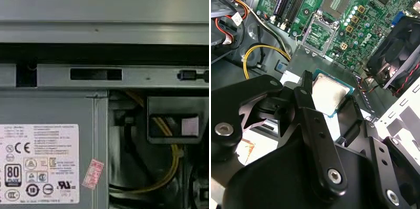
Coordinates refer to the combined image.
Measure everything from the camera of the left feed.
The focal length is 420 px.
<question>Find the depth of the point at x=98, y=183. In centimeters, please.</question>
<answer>About 22.3 centimetres.</answer>
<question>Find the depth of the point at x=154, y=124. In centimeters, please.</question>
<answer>About 23.9 centimetres.</answer>
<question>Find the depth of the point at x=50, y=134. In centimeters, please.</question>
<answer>About 22.1 centimetres.</answer>
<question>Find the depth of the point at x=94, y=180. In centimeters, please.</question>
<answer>About 22.3 centimetres.</answer>
